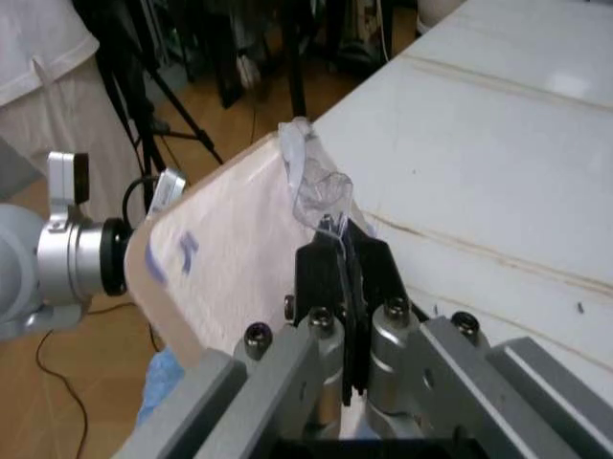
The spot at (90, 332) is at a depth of 55 in.
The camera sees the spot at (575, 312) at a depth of 14 in.
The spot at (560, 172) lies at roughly 18 in from the camera.
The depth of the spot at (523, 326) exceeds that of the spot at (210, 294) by 8 in.
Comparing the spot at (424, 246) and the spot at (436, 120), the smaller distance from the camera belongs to the spot at (424, 246).
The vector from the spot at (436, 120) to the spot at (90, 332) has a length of 61 in.
